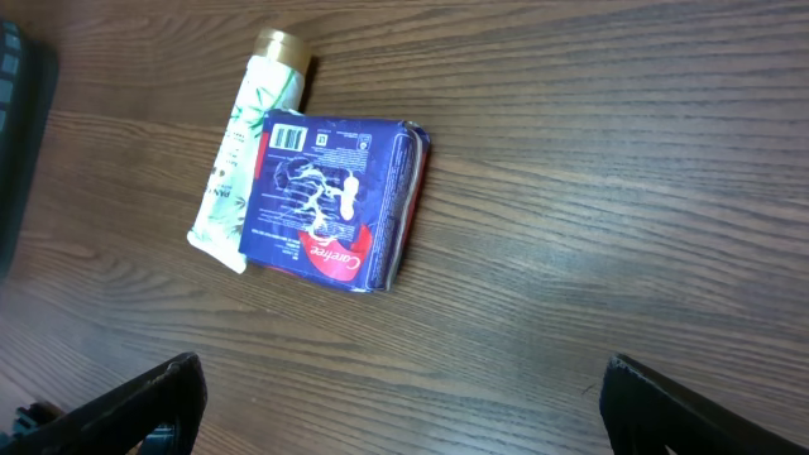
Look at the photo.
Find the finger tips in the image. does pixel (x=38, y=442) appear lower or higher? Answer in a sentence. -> In the image, pixel (x=38, y=442) appears lower than the finger tips.
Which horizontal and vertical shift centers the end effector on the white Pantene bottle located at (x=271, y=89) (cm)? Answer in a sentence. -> Move 11.0 centimetres left and 3.3 centimetres up to align with the white Pantene bottle.
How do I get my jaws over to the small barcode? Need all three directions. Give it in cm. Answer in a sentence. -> That's 8.7 centimetres left, 0.3 centimetres up and 23.6 centimetres forward.
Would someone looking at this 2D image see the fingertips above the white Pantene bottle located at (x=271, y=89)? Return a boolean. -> False.
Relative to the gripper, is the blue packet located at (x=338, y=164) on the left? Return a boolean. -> true
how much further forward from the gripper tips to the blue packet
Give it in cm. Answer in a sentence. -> It's 20.8 centimetres.
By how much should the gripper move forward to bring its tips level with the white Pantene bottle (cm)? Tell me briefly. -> Roughly 28.4 centimetres ahead of the tips.
